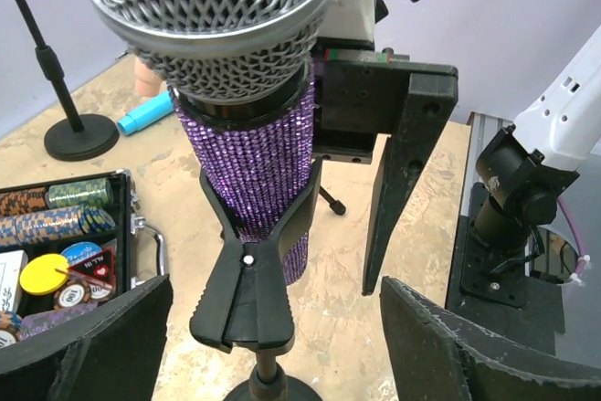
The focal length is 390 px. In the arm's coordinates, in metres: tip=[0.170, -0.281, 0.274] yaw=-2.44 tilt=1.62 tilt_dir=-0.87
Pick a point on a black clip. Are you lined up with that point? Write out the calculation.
Black clip: at (243, 318)
Spot straight below the gripper: (275, 286)
Gap right in the image ≈ -0.010 m
Gap up in the image ≈ -0.016 m
Image right, in the arm's axes = (cos(yaw), sin(yaw)) = (cos(-2.44), sin(-2.44)) = (-0.764, -0.645)
Image up, in the arm's axes = (-sin(yaw), cos(yaw)) = (0.645, -0.764)
Move = gap right × image right + gap up × image up = -0.010 × (-0.764, -0.645) + (-0.016) × (0.645, -0.764) = (-0.003, 0.019) m
Goal = tip + move = (0.170, -0.281) + (-0.003, 0.019) = (0.167, -0.262) m
Distance to move = √((-0.003)² + 0.019²) = 0.019 m
Lined up (within 0.02 m)? 0.019 < 0.02, so yes
